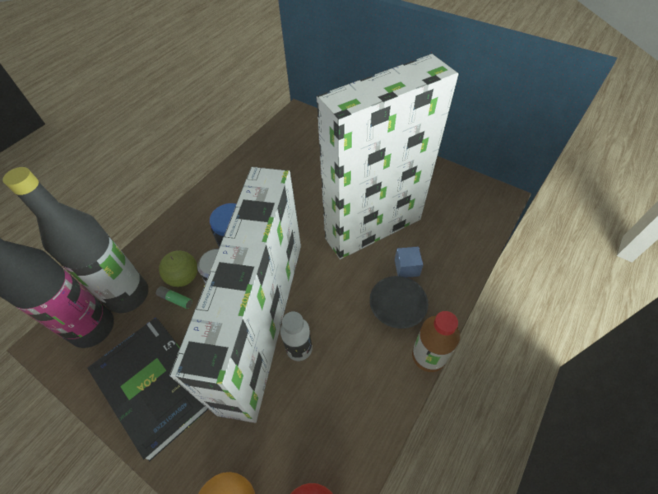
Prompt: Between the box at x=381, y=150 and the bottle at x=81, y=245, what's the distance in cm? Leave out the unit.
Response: 44.5

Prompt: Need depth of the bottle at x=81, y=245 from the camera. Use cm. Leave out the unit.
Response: 55.5

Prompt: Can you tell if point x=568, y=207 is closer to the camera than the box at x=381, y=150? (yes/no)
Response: no

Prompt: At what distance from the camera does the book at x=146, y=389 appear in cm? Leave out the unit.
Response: 60.7

